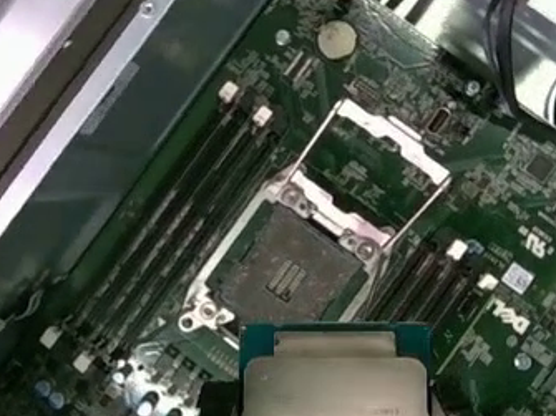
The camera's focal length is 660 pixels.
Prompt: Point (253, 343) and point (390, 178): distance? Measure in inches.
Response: The distance is about 7.6 in.

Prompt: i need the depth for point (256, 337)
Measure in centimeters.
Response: About 15.7 cm.

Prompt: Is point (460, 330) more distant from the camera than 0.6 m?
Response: Nope.

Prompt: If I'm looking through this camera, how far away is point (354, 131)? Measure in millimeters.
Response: About 335 mm.

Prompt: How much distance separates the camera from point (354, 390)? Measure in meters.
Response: I'd estimate 0.153 m.

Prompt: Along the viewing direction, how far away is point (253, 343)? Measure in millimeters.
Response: 157 mm or so.

